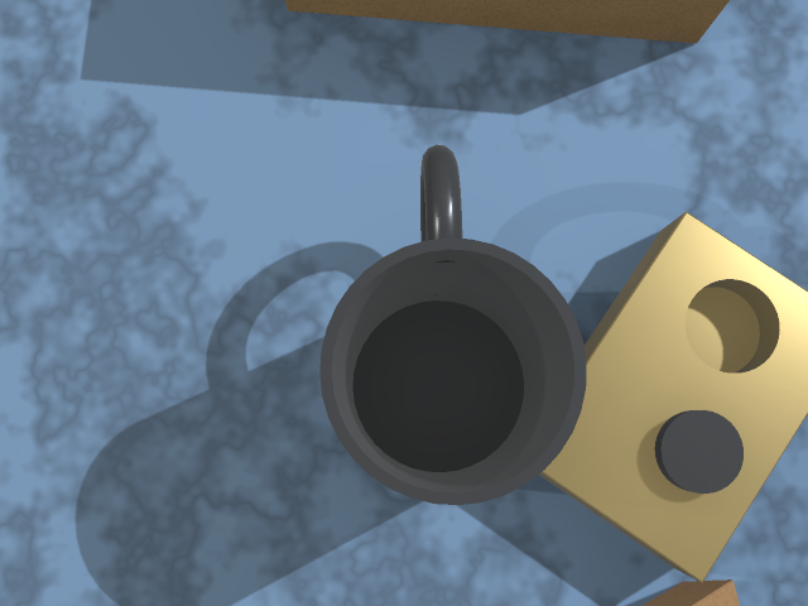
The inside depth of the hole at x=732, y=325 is 1.7 centimetres.
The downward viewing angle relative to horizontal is 82°.
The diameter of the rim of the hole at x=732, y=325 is 3.1 centimetres.
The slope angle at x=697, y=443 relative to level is 0°.
